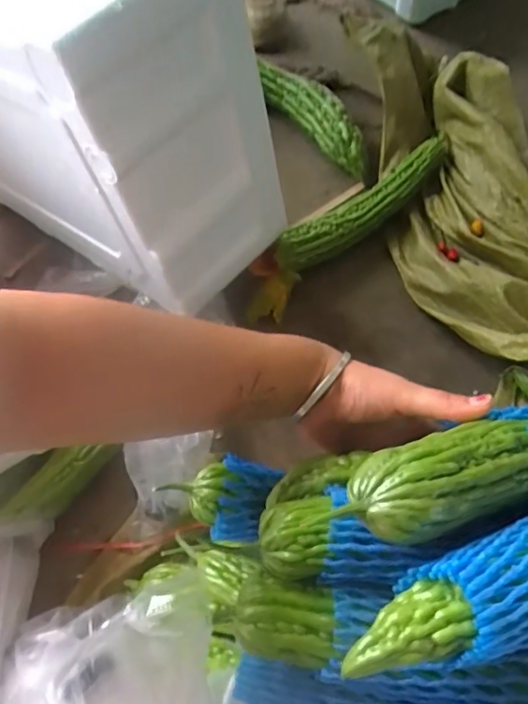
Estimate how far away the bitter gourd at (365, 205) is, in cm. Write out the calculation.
Endpoints: (277, 260), (446, 153)
Actual span ≈ 23.2 cm
Span in the image = √((446 − 277)² + (260 − 153)²) = 200 px
Focal length ≈ 520 px
Distance = focal length × actual span ÷ span in the image = 520 × 23.2 ÷ 200 = 60.3 cm
